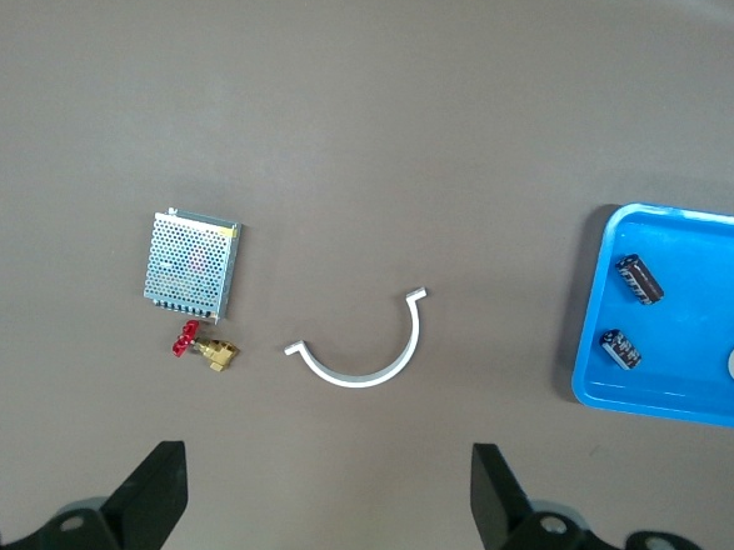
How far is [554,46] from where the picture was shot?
597mm

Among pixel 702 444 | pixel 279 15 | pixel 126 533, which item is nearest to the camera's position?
pixel 126 533

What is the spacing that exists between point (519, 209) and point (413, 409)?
300 millimetres

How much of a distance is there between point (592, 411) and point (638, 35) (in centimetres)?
48.1

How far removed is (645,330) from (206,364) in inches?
23.18

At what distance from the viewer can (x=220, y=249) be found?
1.966 ft

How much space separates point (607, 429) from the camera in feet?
2.160

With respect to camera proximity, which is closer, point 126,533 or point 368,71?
point 126,533

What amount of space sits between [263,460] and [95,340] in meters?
0.285

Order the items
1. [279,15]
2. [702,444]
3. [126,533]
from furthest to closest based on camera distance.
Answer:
[702,444] > [279,15] > [126,533]

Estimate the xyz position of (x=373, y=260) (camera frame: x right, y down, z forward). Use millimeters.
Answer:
(8, -18, 634)

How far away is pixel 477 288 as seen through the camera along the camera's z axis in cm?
63.7

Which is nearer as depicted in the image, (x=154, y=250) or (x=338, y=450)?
(x=154, y=250)

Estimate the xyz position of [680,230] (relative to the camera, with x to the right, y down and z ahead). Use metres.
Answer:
(0.400, -0.056, 0.621)

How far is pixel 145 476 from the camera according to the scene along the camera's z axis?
0.407ft

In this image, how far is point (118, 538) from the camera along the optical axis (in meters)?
0.108

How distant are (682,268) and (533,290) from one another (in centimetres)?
19.2

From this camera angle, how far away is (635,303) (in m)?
0.635

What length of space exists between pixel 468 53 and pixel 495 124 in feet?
0.303

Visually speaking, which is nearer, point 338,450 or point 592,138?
point 592,138

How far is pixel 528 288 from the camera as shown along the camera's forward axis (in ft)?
2.086

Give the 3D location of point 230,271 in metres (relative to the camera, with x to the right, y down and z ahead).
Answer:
(-0.176, -0.004, 0.624)

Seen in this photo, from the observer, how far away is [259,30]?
600mm
